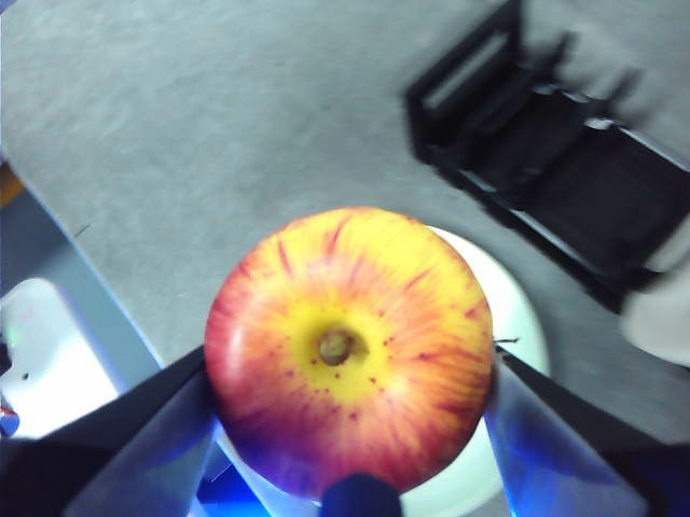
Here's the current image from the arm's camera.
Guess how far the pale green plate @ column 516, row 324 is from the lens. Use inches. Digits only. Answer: 12.9
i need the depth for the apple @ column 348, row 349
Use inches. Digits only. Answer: 4.5
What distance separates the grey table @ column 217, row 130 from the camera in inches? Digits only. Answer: 17.9
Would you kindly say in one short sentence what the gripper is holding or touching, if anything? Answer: The gripper is holding a red and yellow apple.
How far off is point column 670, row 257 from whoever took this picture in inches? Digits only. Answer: 12.5
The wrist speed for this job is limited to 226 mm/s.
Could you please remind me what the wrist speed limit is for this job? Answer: 226 mm/s
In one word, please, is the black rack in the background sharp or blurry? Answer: Blurry
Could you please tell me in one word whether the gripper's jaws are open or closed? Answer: Open
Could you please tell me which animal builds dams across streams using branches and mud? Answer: The beaver
